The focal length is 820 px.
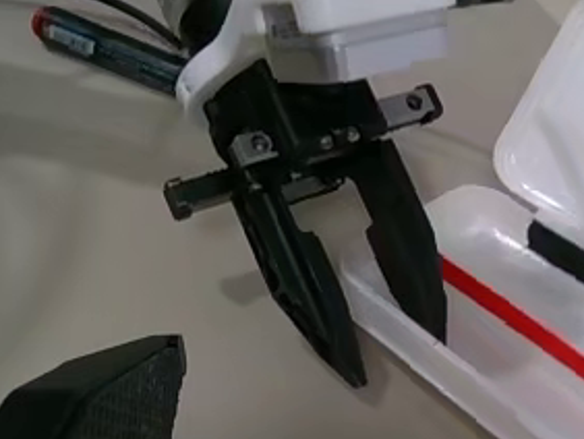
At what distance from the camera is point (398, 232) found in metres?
0.293

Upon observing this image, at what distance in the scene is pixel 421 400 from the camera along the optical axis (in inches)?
10.67

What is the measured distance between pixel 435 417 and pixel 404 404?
0.011 metres

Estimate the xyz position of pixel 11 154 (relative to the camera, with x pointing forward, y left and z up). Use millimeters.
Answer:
(370, 119, 27)

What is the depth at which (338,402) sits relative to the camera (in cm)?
26.9

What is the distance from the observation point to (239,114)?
0.894 feet

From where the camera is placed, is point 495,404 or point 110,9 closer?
point 495,404

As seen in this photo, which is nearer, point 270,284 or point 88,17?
point 270,284

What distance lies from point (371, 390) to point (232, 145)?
0.307 ft

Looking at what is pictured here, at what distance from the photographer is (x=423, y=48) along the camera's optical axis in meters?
0.235

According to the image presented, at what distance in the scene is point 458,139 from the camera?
40.0 centimetres

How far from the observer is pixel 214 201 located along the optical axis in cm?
28.2

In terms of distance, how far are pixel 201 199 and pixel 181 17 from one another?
0.067 m

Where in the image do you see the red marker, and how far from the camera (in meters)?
(106, 42), 0.411 meters

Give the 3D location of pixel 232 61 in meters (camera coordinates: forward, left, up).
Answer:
(0.255, 0.017, 0.047)

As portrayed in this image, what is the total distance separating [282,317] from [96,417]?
0.223 meters

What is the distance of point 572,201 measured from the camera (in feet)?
1.064

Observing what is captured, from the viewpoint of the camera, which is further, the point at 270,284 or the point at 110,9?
the point at 110,9
